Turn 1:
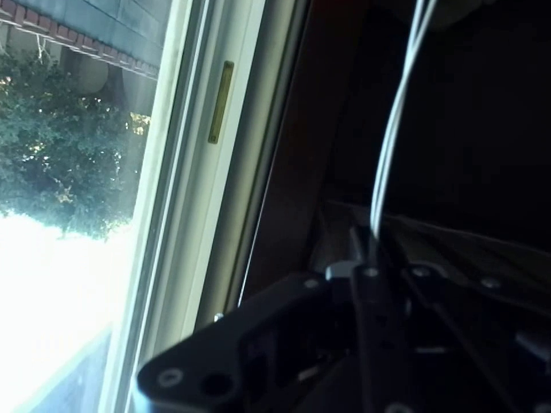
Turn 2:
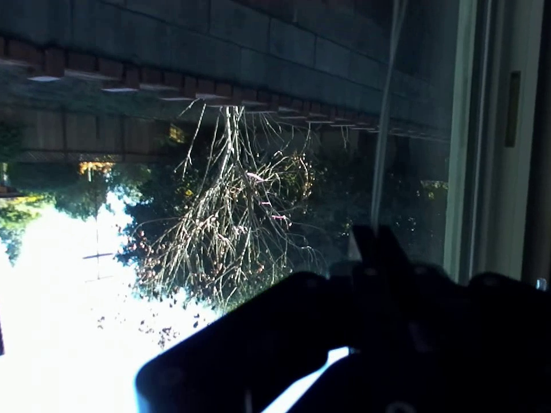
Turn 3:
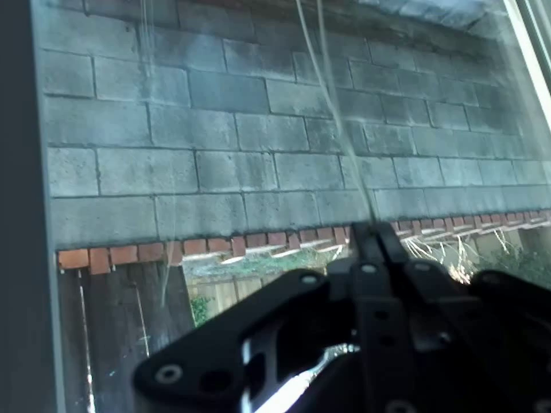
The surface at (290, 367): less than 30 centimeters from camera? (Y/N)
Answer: Y.
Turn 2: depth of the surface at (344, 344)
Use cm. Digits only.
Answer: 12.4
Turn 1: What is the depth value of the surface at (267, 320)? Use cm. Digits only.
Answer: 10.2
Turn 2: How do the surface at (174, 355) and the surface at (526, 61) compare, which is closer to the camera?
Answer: surface at (174, 355)
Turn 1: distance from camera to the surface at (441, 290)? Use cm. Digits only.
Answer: 11.3
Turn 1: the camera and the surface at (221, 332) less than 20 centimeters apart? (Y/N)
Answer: Y.
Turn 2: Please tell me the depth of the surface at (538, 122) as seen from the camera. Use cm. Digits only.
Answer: 57.1
